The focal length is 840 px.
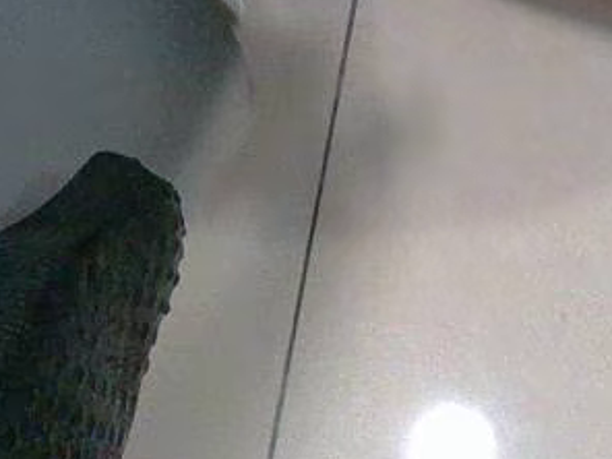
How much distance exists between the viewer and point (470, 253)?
533mm

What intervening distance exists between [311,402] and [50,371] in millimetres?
472

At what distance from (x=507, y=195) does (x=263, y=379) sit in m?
0.19

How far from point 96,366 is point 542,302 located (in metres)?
0.50

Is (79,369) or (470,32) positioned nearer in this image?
(79,369)

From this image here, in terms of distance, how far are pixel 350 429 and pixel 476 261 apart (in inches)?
5.16

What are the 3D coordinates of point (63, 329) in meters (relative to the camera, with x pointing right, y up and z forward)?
(-0.020, -0.008, 0.073)

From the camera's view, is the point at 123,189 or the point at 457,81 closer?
the point at 123,189

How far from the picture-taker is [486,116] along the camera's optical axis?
0.52 meters

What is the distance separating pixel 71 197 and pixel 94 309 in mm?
17

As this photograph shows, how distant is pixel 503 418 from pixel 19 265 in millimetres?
515

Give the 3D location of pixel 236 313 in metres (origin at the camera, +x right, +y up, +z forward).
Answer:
(-0.040, -0.048, 0.514)

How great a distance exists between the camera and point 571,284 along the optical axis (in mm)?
545

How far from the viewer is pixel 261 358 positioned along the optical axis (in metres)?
0.52

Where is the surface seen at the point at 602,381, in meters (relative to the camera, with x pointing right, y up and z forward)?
(0.200, -0.101, 0.559)

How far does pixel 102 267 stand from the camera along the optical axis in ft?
0.26

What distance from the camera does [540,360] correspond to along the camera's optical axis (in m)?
0.55

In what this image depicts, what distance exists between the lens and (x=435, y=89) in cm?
51.2

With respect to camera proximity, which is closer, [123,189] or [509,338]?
[123,189]

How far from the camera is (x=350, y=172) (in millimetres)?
511

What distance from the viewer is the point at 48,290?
7.3 centimetres
